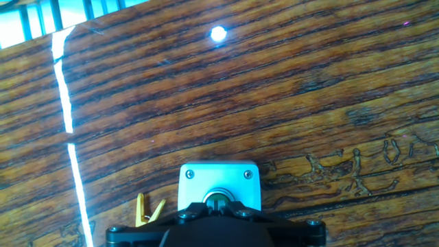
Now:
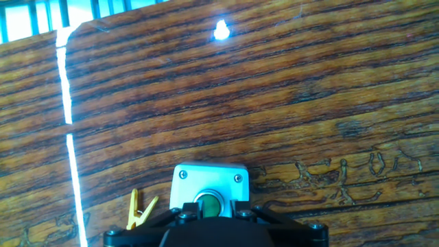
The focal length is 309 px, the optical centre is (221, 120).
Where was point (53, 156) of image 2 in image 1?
[53, 165]
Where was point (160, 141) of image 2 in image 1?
[163, 142]
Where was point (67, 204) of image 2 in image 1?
[71, 214]
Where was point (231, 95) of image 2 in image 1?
[234, 89]
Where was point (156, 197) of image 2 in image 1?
[163, 201]
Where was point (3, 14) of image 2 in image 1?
out of view
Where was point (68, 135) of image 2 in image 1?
[69, 144]
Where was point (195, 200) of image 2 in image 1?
[205, 200]
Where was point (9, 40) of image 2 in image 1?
[2, 47]
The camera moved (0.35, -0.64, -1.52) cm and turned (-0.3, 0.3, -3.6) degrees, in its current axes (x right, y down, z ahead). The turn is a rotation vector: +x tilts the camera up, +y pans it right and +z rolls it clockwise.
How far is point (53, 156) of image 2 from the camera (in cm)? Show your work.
Match in image 1: (53, 165)
Lens distortion: small
Corrected for the turn = (53, 165) rotated by (0.3, -0.3, 3.6) degrees = (49, 153)
Parallax in x = 49 - 53 = -4 px, too small to triangulate
Depth: about 37.7 cm
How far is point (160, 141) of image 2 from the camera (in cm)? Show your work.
Match in image 1: (163, 142)
Lens distortion: small
Corrected for the turn = (163, 142) rotated by (0.3, -0.3, 3.6) degrees = (160, 137)
Parallax in y = 137 - 141 = -4 px, too small to triangulate
Depth: about 37.2 cm
